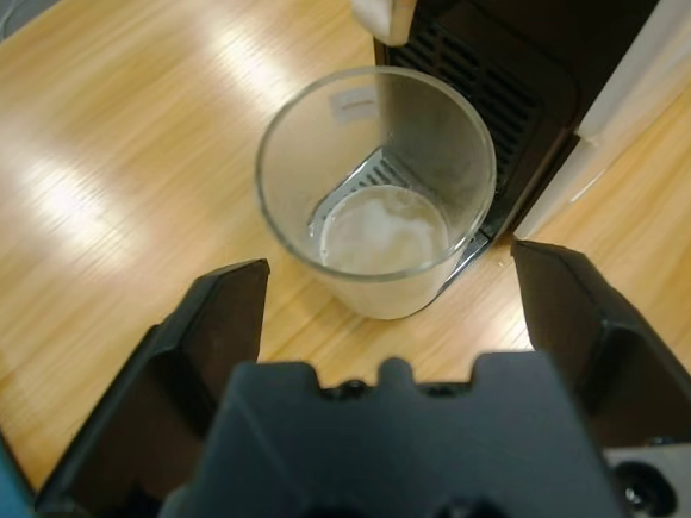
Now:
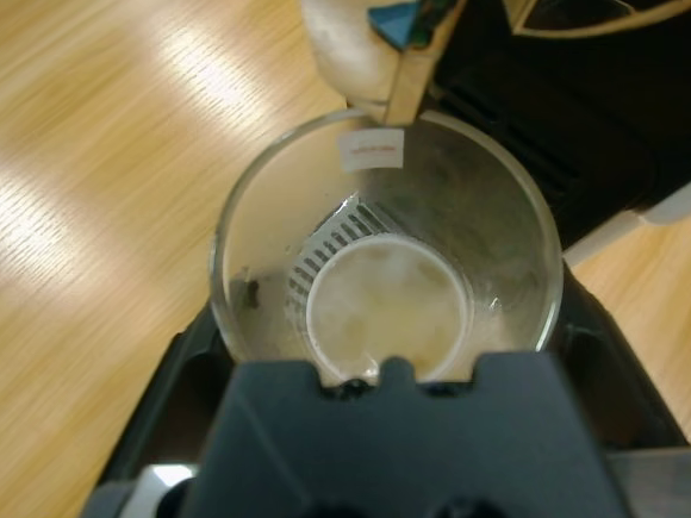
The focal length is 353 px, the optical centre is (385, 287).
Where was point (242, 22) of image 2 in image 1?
[291, 11]
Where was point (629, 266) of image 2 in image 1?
[620, 224]
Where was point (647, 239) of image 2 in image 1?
[639, 203]
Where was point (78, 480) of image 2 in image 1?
hidden
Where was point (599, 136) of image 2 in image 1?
[541, 74]
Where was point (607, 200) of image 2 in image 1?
[554, 127]
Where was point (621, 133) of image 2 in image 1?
[553, 71]
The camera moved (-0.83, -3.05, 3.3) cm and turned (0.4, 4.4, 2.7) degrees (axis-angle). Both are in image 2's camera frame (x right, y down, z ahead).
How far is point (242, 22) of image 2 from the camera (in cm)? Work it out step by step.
Match in image 1: (291, 11)
Lens distortion: small
With the camera's turn undone = (291, 11) rotated by (-0.4, -4.4, -2.7) degrees = (249, 14)
Shift in y = 14 - 22 = -8 px, too small to triangulate
Estimated depth ≈ 22.7 cm
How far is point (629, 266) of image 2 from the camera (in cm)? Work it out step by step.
Match in image 1: (620, 224)
Lens distortion: small
With the camera's turn undone = (620, 224) rotated by (-0.4, -4.4, -2.7) degrees = (579, 219)
Shift in x = 579 - 629 = -50 px
Pixels from centre = 579 - 385 = 194 px
Depth = (focal length × move right - pixels from centre × move ahead) / shift = (353 × (-0.83) - 194 × 3.3) / (-50) = (-292.99 - 640.2) / (-50) = -933.19 / (-50) = 18.7 cm
